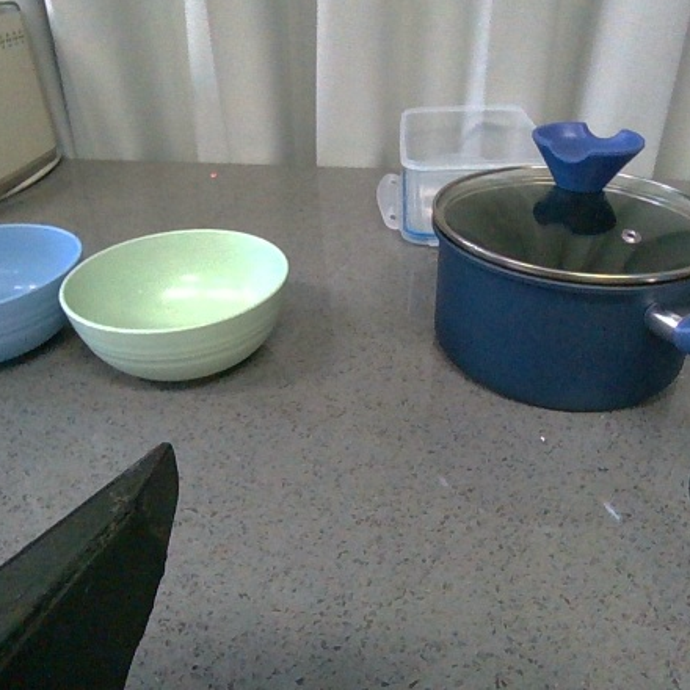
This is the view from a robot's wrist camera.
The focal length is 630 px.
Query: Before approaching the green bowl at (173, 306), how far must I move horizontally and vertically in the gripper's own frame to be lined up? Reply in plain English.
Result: Shift 14.5 cm left and 13.7 cm down.
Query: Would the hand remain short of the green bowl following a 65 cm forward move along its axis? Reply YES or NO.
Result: NO.
